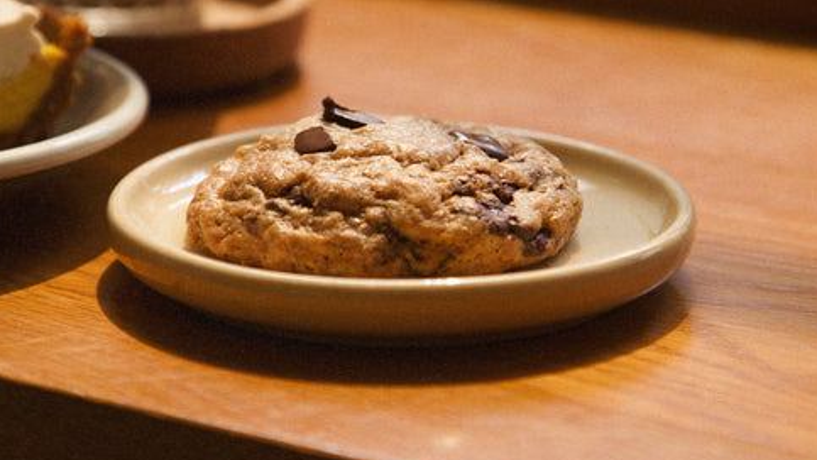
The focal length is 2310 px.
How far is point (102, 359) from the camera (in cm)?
52.8
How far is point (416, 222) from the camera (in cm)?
53.2
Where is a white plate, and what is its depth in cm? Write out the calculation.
Position in the image: (413, 306)
Edge pixels: (119, 256), (687, 251)
Apparent size = √((687 − 119)² + (256 − 251)²) = 568 px
Actual size ≈ 13.0 cm
Distance = focal length × actual size / apparent size = 2310 × 13.0 / 568 = 52.9 cm
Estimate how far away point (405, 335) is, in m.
0.52
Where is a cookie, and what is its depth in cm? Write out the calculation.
Position in the image: (384, 198)
Edge pixels: (191, 202), (581, 198)
Apparent size = √((581 − 191)² + (202 − 198)²) = 390 px
Actual size ≈ 9.2 cm
Distance = focal length × actual size / apparent size = 2310 × 9.2 / 390 = 54.5 cm
